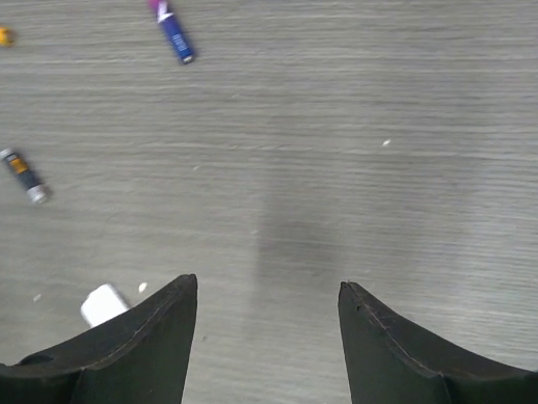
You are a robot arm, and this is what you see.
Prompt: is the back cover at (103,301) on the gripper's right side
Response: No

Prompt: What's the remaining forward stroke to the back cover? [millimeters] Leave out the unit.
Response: 56

